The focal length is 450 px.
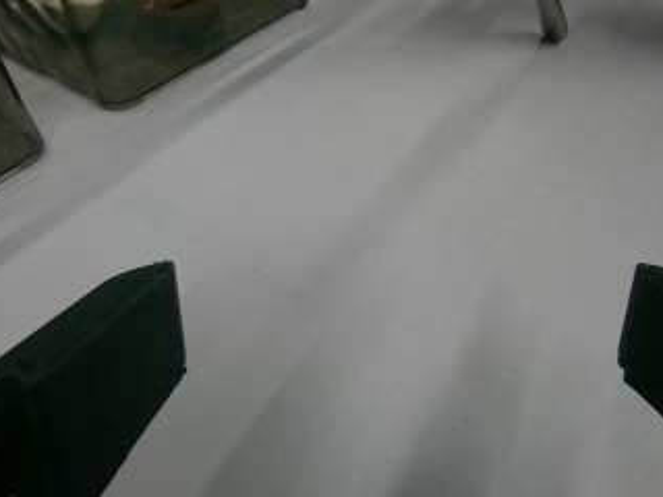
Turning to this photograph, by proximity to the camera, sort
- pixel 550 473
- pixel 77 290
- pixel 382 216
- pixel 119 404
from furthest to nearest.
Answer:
pixel 382 216 > pixel 77 290 > pixel 550 473 > pixel 119 404

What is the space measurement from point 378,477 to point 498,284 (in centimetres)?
7.8

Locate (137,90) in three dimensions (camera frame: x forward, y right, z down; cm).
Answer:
(20.1, -8.4, -6.9)

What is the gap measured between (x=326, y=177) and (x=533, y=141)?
105 millimetres

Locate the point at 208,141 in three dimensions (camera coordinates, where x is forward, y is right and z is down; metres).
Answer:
(0.193, -0.052, -0.045)

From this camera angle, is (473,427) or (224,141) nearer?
(473,427)

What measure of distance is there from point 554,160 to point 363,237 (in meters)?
0.11

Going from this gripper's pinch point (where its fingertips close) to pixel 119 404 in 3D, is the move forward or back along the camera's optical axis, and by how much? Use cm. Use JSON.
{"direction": "back", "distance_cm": 4.4}

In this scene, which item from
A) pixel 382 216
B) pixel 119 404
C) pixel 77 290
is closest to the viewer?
pixel 119 404

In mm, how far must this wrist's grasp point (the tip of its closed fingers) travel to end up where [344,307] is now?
39

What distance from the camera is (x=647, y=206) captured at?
18.9 cm

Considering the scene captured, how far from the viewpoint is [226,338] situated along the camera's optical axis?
0.14m

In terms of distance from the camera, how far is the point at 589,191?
0.629 feet

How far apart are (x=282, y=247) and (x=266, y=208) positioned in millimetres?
20

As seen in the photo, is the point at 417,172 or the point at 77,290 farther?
the point at 417,172

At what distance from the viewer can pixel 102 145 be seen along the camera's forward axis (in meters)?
0.19

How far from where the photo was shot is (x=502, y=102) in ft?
0.76

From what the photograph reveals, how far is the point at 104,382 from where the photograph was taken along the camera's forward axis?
6.5cm

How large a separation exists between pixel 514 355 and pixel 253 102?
15.7cm

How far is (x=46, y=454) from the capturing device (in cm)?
5.5

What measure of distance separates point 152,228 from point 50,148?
6.2 cm

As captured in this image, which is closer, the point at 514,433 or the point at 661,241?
the point at 514,433

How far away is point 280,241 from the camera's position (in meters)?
0.16

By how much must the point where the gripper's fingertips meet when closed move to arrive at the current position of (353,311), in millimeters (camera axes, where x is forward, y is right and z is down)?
(35, -10, 13)

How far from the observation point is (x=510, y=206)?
0.18m

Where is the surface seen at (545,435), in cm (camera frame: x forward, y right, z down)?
(12.5, 6.2, 5.4)

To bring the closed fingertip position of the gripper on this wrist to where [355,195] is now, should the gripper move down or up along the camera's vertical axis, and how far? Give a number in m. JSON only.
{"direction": "up", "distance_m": 0.029}
